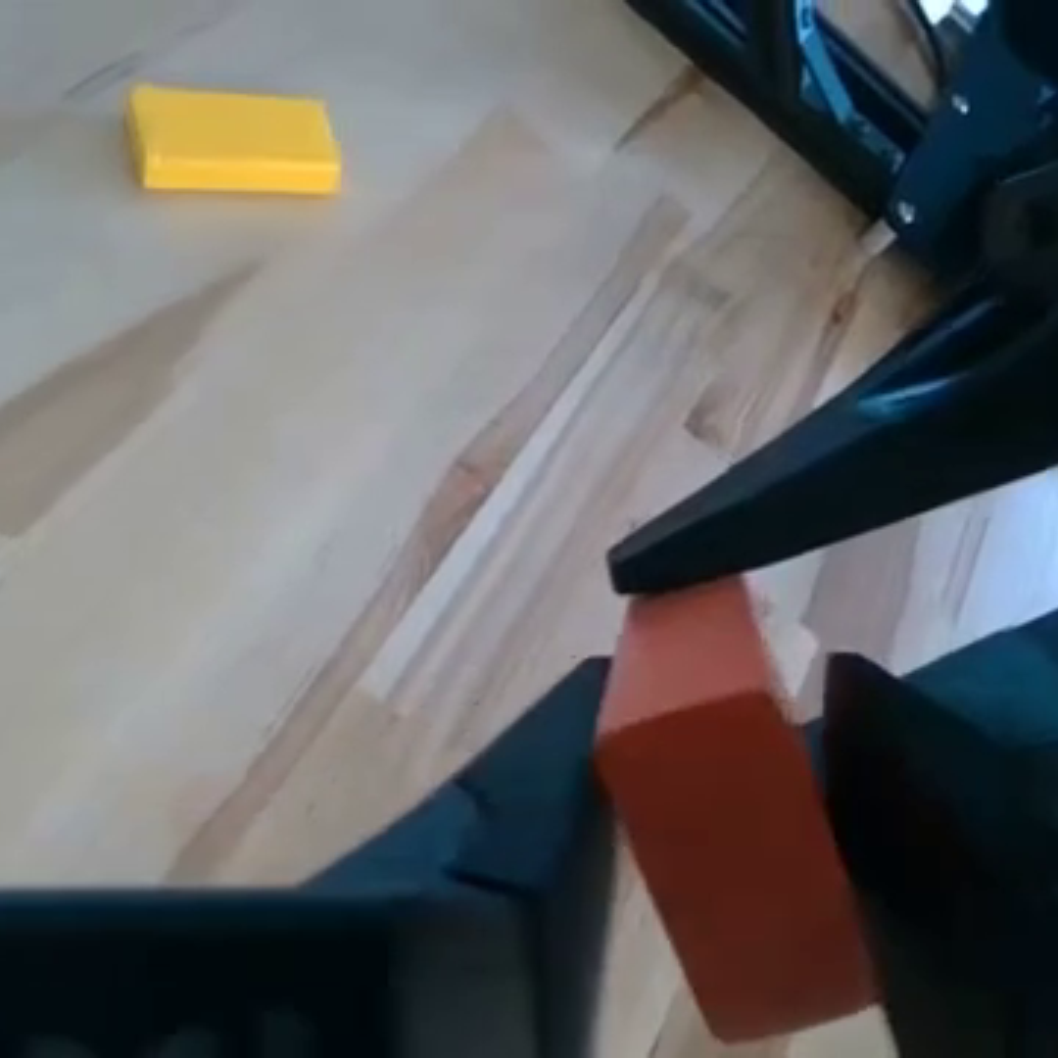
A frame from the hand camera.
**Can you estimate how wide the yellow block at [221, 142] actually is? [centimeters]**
3.2 cm

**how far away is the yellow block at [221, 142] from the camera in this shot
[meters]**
Close to 0.304 m.

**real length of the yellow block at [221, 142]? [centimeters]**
My estimate is 6.3 cm.

